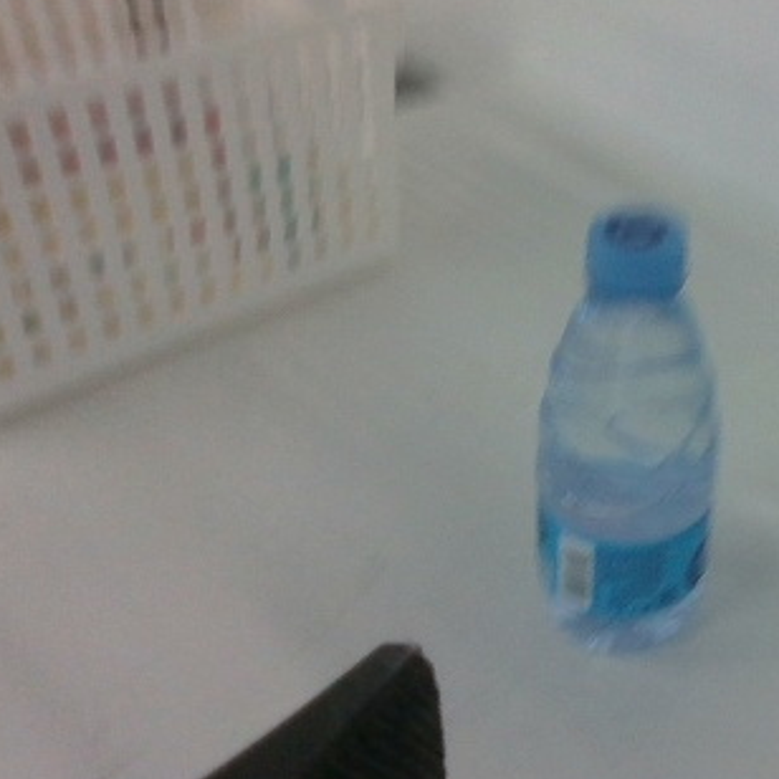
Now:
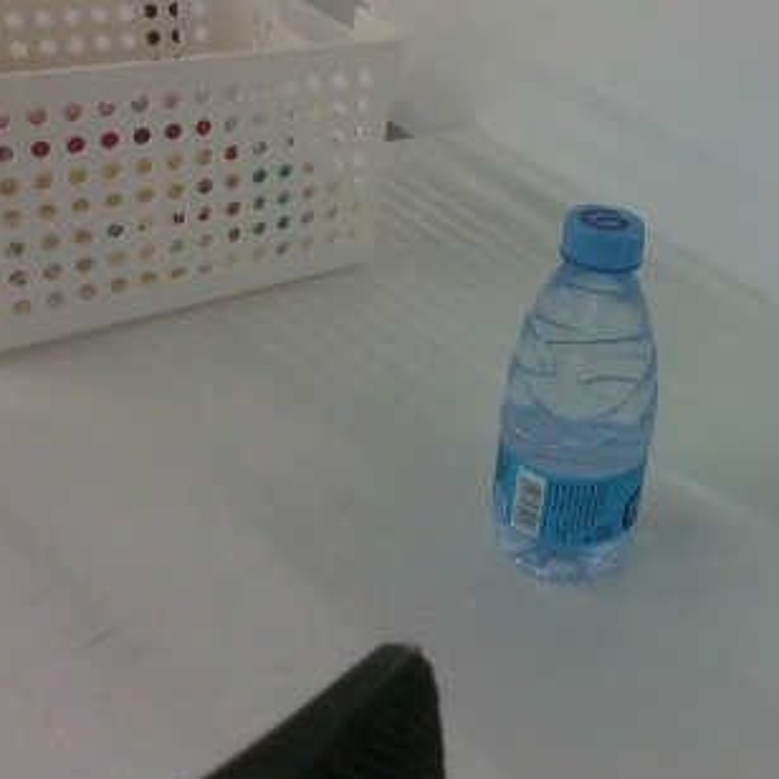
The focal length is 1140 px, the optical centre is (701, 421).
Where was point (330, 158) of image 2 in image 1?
[335, 145]
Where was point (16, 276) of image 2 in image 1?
out of view
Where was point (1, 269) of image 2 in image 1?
out of view
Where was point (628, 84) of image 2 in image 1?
[669, 21]
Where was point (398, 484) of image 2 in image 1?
[434, 538]
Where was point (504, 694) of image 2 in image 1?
out of view
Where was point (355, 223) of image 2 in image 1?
[374, 219]
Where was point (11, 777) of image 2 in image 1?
out of view
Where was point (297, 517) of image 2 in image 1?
[320, 593]
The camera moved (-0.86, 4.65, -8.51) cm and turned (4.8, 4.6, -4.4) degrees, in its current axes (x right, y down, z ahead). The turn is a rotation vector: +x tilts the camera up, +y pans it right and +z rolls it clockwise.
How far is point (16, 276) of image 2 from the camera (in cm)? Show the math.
Same point in image 1: out of view, so can't triangulate
Estimated depth ≈ 54.4 cm
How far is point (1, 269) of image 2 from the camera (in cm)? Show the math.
Same point in image 1: out of view, so can't triangulate
Estimated depth ≈ 53.1 cm
